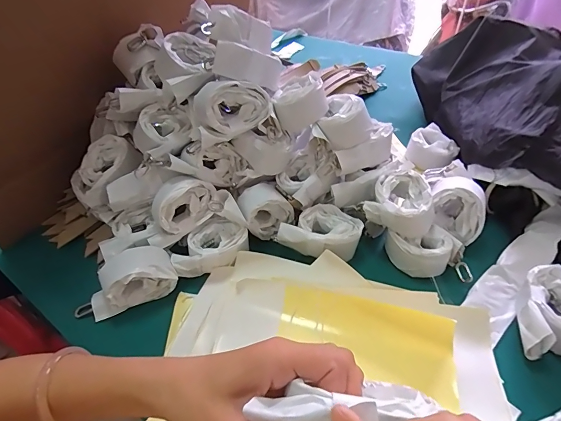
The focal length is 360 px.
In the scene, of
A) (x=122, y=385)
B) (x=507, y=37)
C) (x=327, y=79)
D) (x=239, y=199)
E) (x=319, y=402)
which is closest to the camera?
(x=319, y=402)

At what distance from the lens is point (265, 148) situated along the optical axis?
1.694 feet

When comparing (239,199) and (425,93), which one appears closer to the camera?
(239,199)

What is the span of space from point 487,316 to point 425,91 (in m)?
0.55

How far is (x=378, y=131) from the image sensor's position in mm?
542

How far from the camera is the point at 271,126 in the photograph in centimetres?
51.4

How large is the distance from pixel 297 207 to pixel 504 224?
329 mm

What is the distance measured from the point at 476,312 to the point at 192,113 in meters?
0.47

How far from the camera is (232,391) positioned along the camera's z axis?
205mm

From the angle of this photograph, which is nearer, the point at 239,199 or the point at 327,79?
the point at 239,199

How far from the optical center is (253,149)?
20.38 inches

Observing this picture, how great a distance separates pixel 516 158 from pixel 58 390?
2.128 ft

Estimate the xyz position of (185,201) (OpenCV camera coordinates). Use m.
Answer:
(-0.136, -0.012, 0.510)

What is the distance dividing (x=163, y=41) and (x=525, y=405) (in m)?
0.63

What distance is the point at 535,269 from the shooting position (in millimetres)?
472

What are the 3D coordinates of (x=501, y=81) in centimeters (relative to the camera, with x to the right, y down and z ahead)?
(41.5, -24.4, 70.0)

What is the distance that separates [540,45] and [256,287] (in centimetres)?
77.7

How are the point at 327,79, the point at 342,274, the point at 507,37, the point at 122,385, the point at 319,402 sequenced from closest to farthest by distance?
the point at 319,402 < the point at 122,385 < the point at 342,274 < the point at 507,37 < the point at 327,79

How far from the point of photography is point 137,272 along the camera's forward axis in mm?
452

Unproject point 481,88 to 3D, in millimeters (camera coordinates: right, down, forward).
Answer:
(388, -237, 718)

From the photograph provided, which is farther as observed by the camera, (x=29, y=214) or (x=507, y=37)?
(x=507, y=37)

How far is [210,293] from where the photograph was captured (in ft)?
1.65

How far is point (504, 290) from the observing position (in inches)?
19.79
